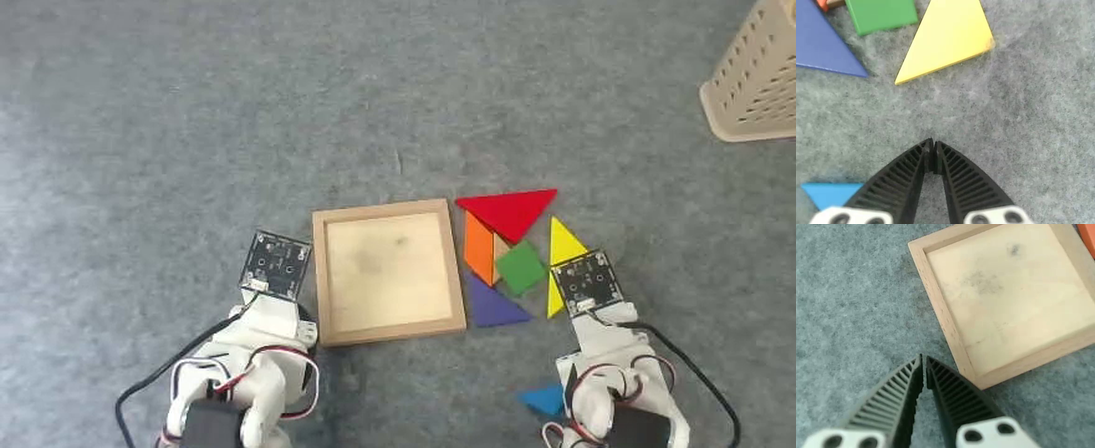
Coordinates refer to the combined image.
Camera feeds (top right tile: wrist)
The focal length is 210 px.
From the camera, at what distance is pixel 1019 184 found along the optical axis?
5.93 inches

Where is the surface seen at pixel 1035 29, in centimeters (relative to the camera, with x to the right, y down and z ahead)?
(6.6, -5.8, 15.4)

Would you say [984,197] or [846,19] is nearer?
[984,197]

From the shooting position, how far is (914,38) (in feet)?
0.426

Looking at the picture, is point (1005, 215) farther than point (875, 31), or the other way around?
point (875, 31)

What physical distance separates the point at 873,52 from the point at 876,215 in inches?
3.56

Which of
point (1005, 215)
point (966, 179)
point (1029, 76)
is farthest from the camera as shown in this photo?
point (1029, 76)

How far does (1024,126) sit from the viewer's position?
15.2cm

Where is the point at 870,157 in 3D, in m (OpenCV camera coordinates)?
(-0.043, 0.028, 0.125)

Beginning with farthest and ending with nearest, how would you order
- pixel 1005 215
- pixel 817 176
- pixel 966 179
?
pixel 817 176 → pixel 966 179 → pixel 1005 215

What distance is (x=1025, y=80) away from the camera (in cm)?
15.2

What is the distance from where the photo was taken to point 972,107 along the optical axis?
142 mm

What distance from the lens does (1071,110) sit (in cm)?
16.2

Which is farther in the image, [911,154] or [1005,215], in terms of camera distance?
[911,154]

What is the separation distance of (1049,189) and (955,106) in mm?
95

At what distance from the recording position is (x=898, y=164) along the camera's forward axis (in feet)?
0.338

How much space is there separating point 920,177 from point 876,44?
8.1 centimetres

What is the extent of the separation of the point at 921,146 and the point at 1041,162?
0.093m

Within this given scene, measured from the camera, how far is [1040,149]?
15.5cm

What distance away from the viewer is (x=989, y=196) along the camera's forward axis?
0.086m

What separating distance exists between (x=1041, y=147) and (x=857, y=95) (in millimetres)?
131

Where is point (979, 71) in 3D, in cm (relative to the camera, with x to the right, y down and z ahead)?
(2.5, -2.6, 14.3)
